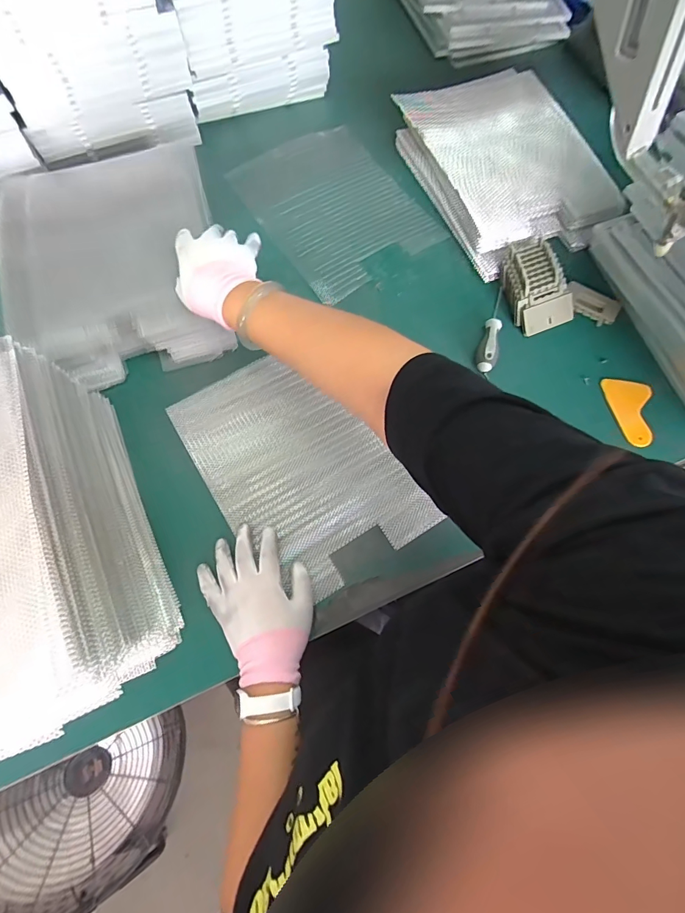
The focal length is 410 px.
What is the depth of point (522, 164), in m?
0.644
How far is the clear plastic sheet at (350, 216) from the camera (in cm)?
70.9
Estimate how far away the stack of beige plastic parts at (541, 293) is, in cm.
63.8
